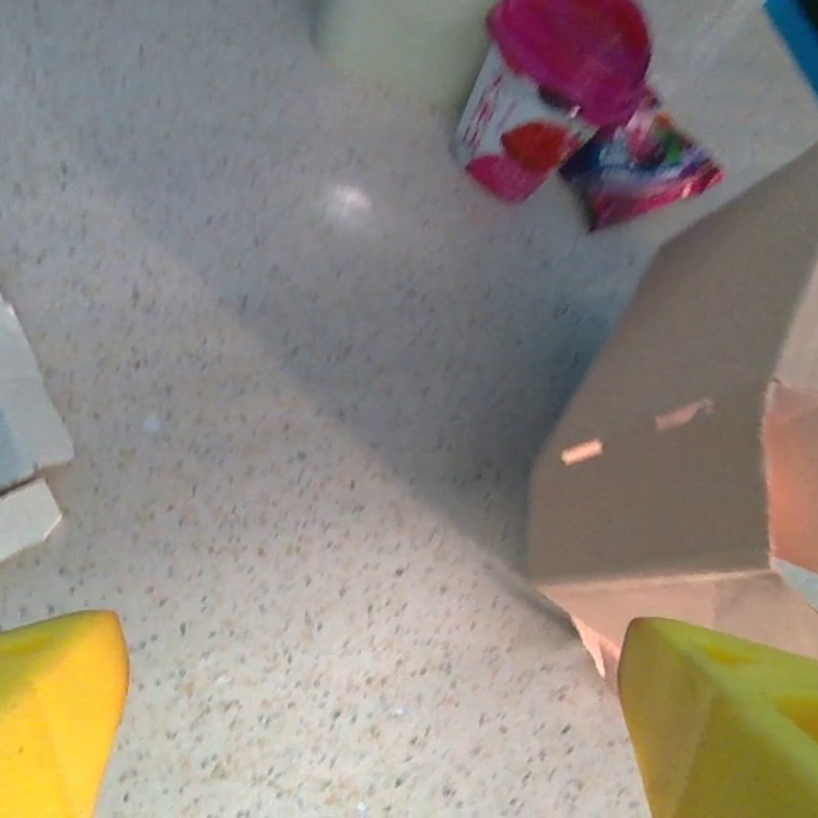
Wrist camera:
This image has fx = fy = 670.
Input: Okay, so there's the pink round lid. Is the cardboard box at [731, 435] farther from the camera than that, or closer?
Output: closer
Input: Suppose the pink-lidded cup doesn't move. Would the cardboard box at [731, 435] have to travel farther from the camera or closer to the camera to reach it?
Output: farther
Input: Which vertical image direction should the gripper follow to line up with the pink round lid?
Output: up
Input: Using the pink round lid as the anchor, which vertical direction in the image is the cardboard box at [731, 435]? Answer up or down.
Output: down
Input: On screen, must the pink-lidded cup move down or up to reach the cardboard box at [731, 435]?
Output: down
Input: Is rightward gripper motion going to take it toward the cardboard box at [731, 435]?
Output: yep
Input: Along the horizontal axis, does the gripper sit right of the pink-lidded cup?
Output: nope
